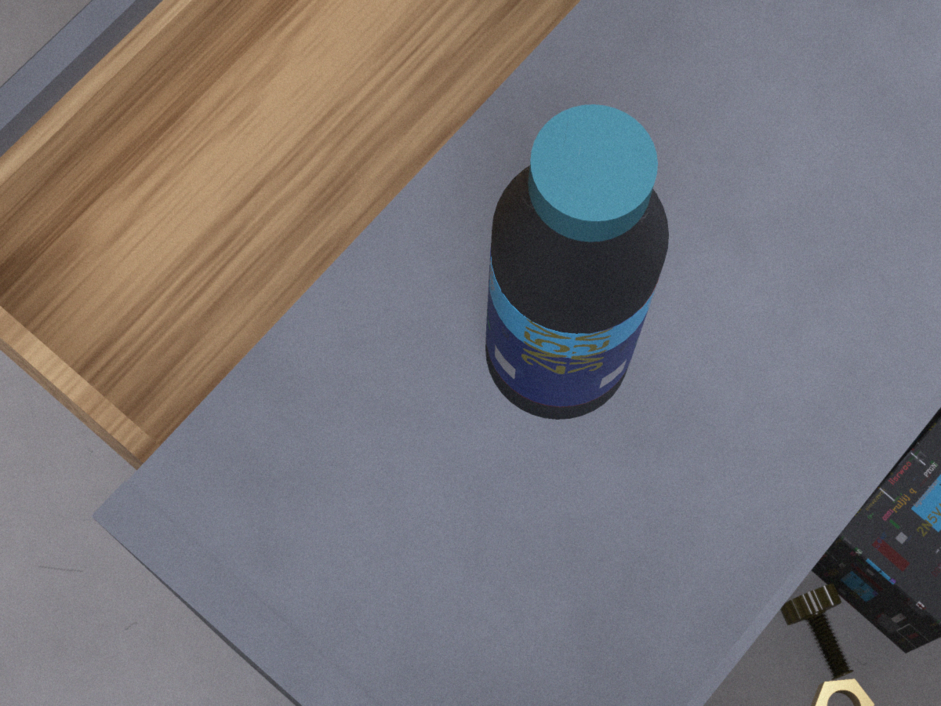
(1) How much distance separates the camera from the bottle at pixel <574, 263>?
Solution: 15.6 inches
(2) What's the z-distance of the bolt at pixel <815, 615> from the camera?
Solution: 30.8 inches
(3) Which of these is closer to the viewer: pixel <165, 404> or pixel <451, 246>?
Solution: Pixel <451, 246>
(4) Can you tell me whether pixel <78, 128> or pixel <641, 260> is closer to the camera?
Solution: Pixel <641, 260>
(5) depth from camera for pixel <411, 164>
Solution: 25.2 inches
(6) For the log: distance between the bottle at pixel <574, 263> and the bolt at pixel <815, 615>?
Solution: 17.2 inches
